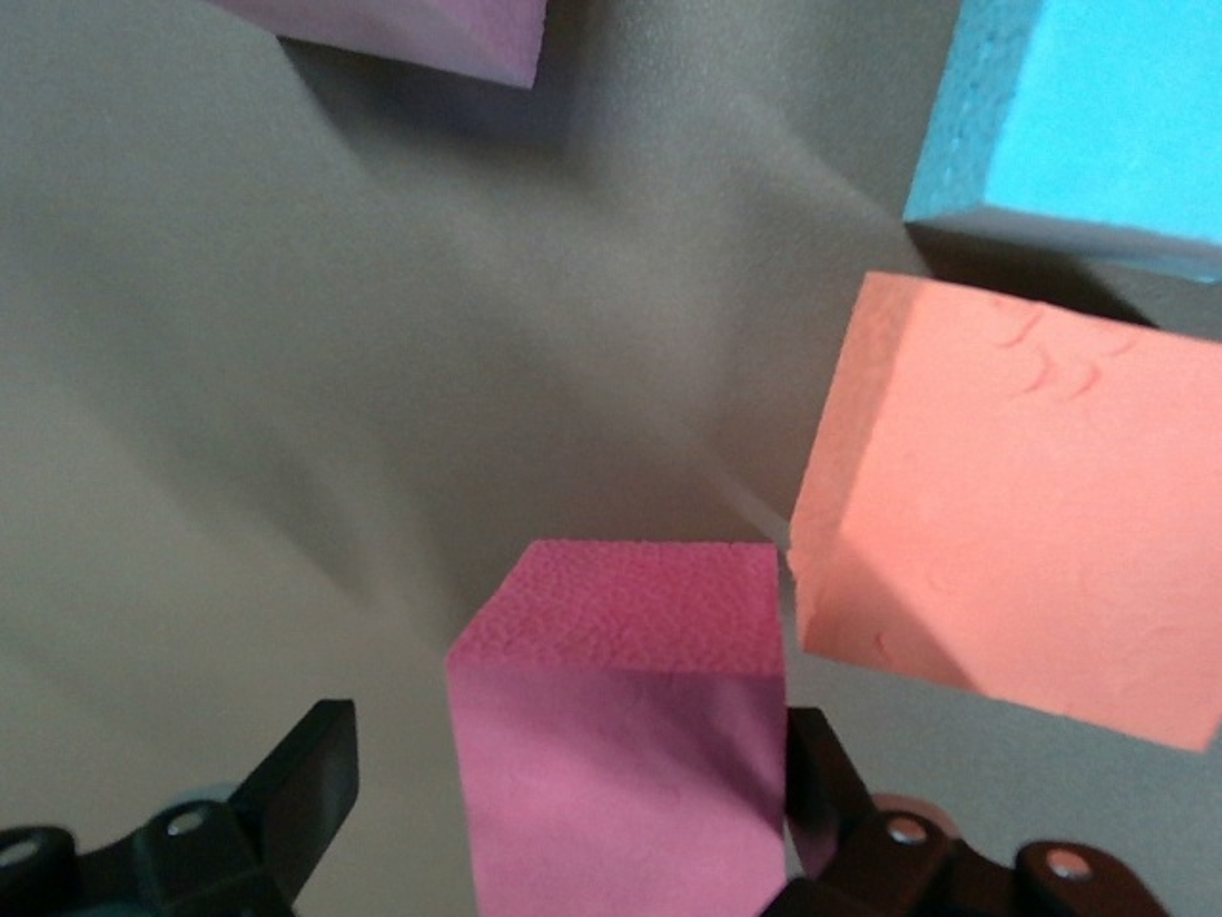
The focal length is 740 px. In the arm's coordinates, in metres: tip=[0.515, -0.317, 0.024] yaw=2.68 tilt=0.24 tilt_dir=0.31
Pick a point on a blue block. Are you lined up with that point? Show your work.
Blue block: at (1079, 115)
Going straight down, the gripper lands at: (570, 746)
Offset right in the image ≈ 0.077 m
Offset up in the image ≈ 0.120 m
Image right, in the arm's axes = (cos(yaw), sin(yaw)) = (cos(2.68), sin(2.68)) = (-0.895, 0.445)
Image up, in the arm's axes = (-sin(yaw), cos(yaw)) = (-0.445, -0.895)
Move = offset right * image right + offset up * image up = 0.077 * (-0.895, 0.445) + 0.120 * (-0.445, -0.895) = (-0.122, -0.073) m
New position = tip + move = (0.515, -0.317) + (-0.122, -0.073) = (0.393, -0.390) m
Distance to move = sqrt((-0.122)^2 + (-0.073)^2) = 0.142 m
Lined up (within 0.02 m)? 0.142 >= 0.02, so no
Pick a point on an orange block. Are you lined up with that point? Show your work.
Orange block: at (1011, 516)
Going straight down, the gripper lands at: (570, 746)
Offset right in the image ≈ 0.074 m
Offset up in the image ≈ 0.066 m
Image right, in the arm's axes = (cos(yaw), sin(yaw)) = (cos(2.68), sin(2.68)) = (-0.895, 0.445)
Image up, in the arm's axes = (-sin(yaw), cos(yaw)) = (-0.445, -0.895)
Move = offset right * image right + offset up * image up = 0.074 * (-0.895, 0.445) + 0.066 * (-0.445, -0.895) = (-0.096, -0.026) m
New position = tip + move = (0.515, -0.317) + (-0.096, -0.026) = (0.419, -0.343) m
Distance to move = sqrt((-0.096)^2 + (-0.026)^2) = 0.099 m
Lined up (within 0.02 m)? 0.099 >= 0.02, so no
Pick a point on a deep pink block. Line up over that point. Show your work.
Deep pink block: at (621, 726)
Going straight down, the gripper lands at: (570, 746)
Offset right in the image ≈ 0.017 m
Offset up in the image ≈ 0.026 m
Image right, in the arm's axes = (cos(yaw), sin(yaw)) = (cos(2.68), sin(2.68)) = (-0.895, 0.445)
Image up, in the arm's axes = (-sin(yaw), cos(yaw)) = (-0.445, -0.895)
Move = offset right * image right + offset up * image up = 0.017 * (-0.895, 0.445) + 0.026 * (-0.445, -0.895) = (-0.027, -0.016) m
New position = tip + move = (0.515, -0.317) + (-0.027, -0.016) = (0.488, -0.333) m
Distance to move = sqrt((-0.027)^2 + (-0.016)^2) = 0.031 m
Lined up before the move (within 0.02 m)? 0.031 >= 0.02, so no
